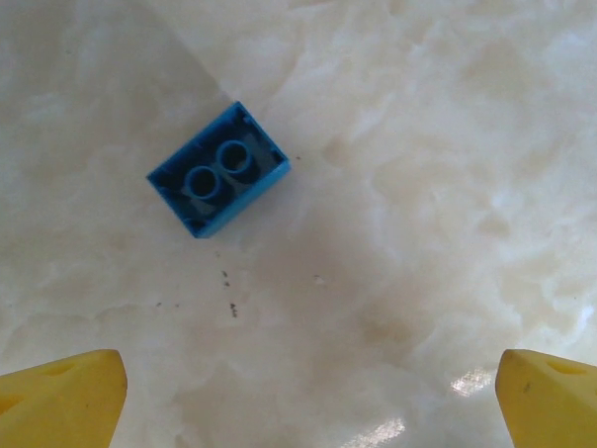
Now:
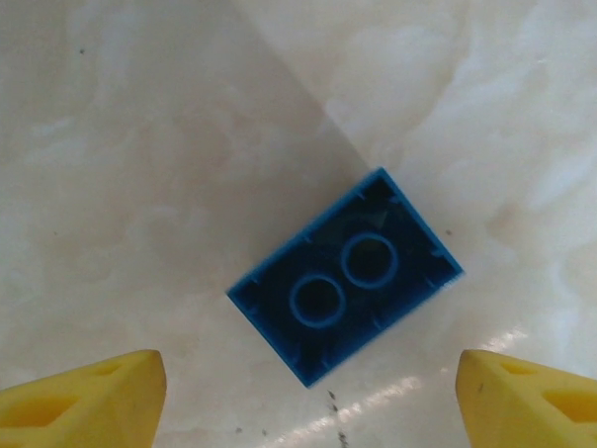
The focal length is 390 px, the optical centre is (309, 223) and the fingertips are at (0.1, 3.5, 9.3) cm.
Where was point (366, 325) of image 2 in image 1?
[233, 198]
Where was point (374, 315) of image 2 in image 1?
[238, 191]
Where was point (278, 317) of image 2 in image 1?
[179, 196]
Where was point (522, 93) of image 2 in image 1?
[337, 73]
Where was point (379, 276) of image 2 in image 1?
[240, 166]
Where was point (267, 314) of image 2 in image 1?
[172, 194]
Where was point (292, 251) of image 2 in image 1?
[188, 151]
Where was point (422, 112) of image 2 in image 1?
[279, 84]
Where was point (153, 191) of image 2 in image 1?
[108, 135]
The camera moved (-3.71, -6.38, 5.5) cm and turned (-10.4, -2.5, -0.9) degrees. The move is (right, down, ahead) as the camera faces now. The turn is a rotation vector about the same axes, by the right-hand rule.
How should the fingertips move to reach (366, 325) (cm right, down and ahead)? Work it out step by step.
Same point in image 1: (233, 198)
Lens distortion: small
Without the rotation = (233, 198) rotated by (10.4, 2.5, 0.9) degrees = (250, 125)
Shift in y = 125 - 325 = -200 px
Pixels from centre = 125 - 223 = -98 px
Depth = (focal length · move down - pixels from centre · move ahead) / shift = (390 · (-6.38) - (-98) · 5.5) / (-200) = (-2488.2 - (-539)) / (-200) = -1949.2 / (-200) = 9.7 cm
Right of the camera = (x - centre x) · depth / focal length = (366 - 309) · 9.7 / 390 = 1.4 cm
Down from the camera = (y - centre y) · depth / focal length = (325 - 223) · 9.7 / 390 = 2.5 cm
From the fingertips = (right, down, depth) - fingertips = (1.4, 2.5, 9.7) - (0.1, 3.5, 9.3) = (1.3, -1.0, 0.4) cm
Between the fingers? maybe
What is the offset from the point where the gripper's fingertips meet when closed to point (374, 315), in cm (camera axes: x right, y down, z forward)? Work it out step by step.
Same point in image 1: (238, 191)
Lens distortion: small
Without the rotation = (238, 191) rotated by (10.4, 2.5, 0.9) degrees = (255, 117)
Shift in y = 117 - 315 = -198 px
Pixels from centre = 117 - 223 = -106 px
Depth = (focal length · move down - pixels from centre · move ahead) / shift = (390 · (-6.38) - (-106) · 5.5) / (-198) = (-2488.2 - (-583)) / (-198) = -1905.2 / (-198) = 9.6 cm
Right of the camera = (x - centre x) · depth / focal length = (374 - 309) · 9.6 / 390 = 1.6 cm
Down from the camera = (y - centre y) · depth / focal length = (315 - 223) · 9.6 / 390 = 2.3 cm
From the fingertips = (right, down, depth) - fingertips = (1.6, 2.3, 9.6) - (0.1, 3.5, 9.3) = (1.5, -1.2, 0.3) cm
Between the fingers? maybe
